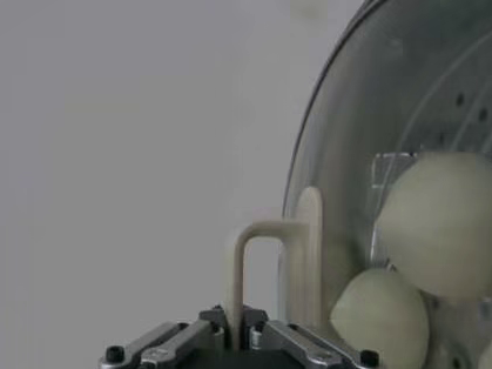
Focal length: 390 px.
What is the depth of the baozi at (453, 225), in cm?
19.5
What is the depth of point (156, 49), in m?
0.513
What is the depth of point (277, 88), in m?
0.519
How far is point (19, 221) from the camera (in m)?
0.502
